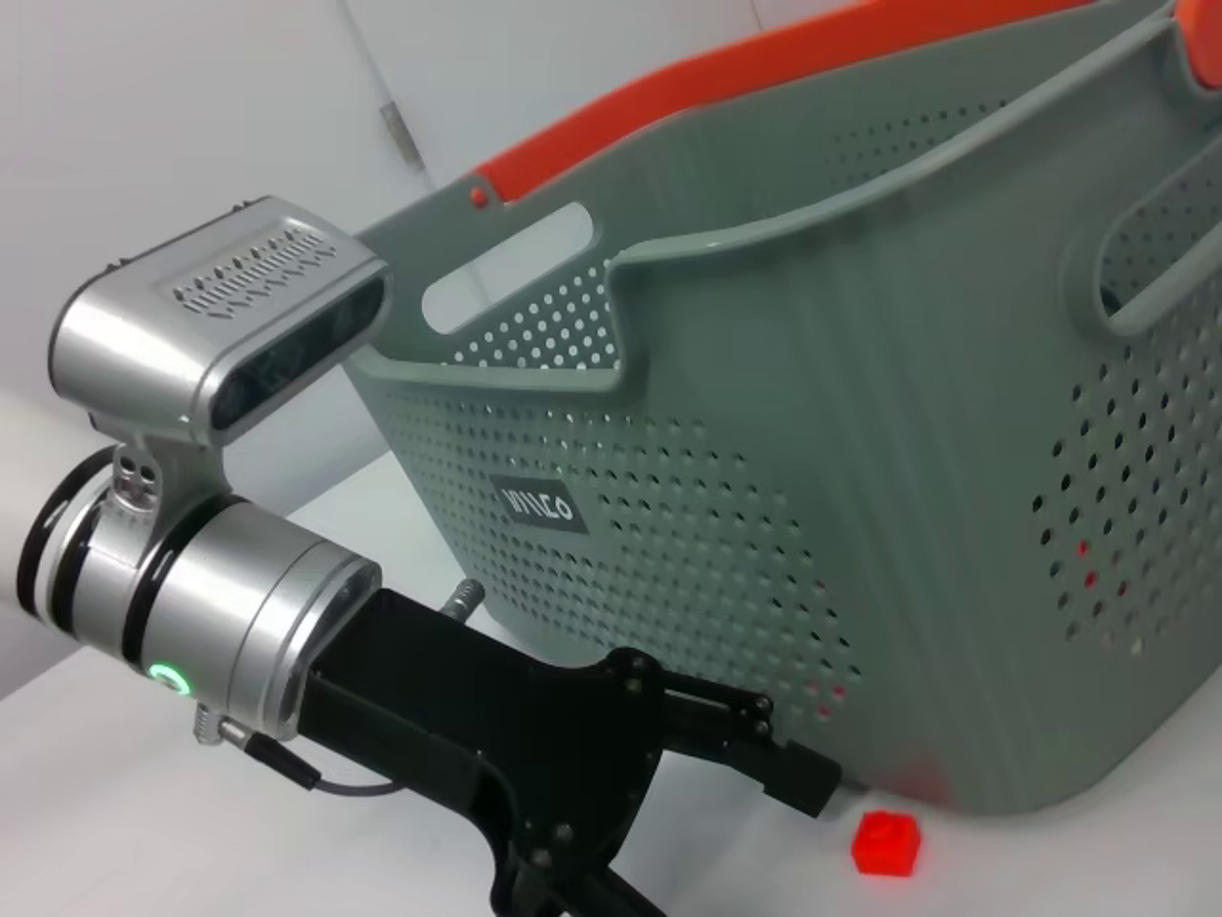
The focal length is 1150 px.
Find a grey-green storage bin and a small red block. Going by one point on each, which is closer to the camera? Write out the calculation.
Grey-green storage bin: pixel (863, 447), depth ≈ 28.2 cm
Small red block: pixel (888, 839), depth ≈ 34.3 cm
Depths: 28.2 < 34.3
Answer: grey-green storage bin
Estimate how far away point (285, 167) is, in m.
0.86
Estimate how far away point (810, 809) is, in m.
0.36
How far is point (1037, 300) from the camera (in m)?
0.27
